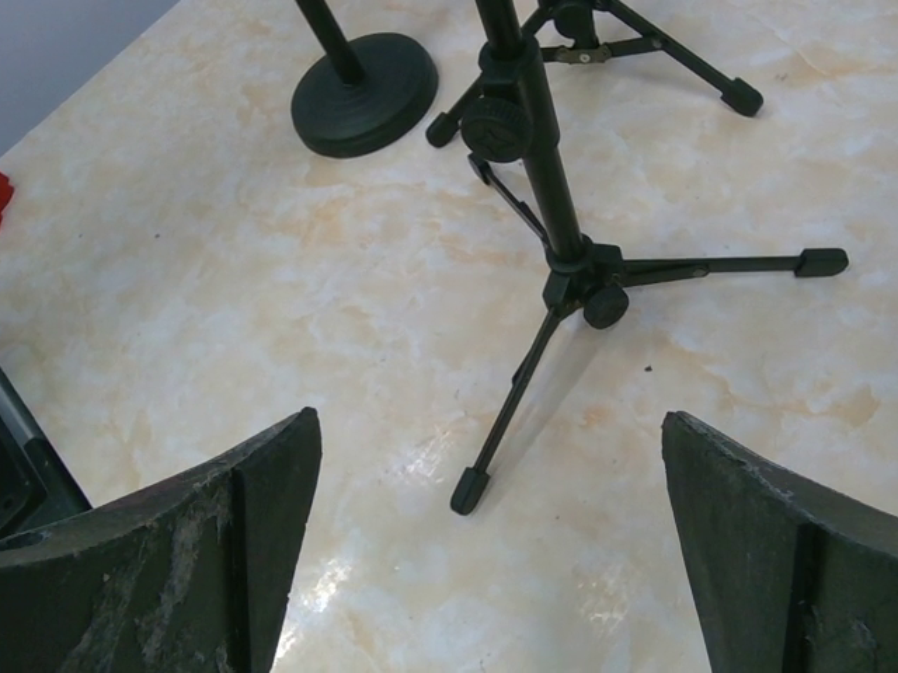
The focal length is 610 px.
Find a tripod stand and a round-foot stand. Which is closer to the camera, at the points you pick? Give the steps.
Tripod stand: pixel (508, 122), depth ≈ 18.3 cm
Round-foot stand: pixel (351, 118), depth ≈ 40.9 cm
Compare the depths: 18.3 < 40.9
Closer: tripod stand
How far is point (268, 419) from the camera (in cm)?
33.7
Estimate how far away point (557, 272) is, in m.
0.278
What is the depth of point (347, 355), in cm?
34.3
